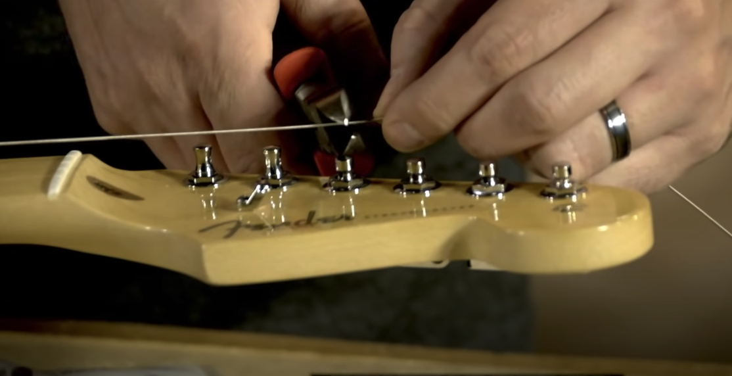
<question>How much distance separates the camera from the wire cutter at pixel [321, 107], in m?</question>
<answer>0.406 m</answer>
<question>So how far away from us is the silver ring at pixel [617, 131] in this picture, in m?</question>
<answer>0.386 m</answer>
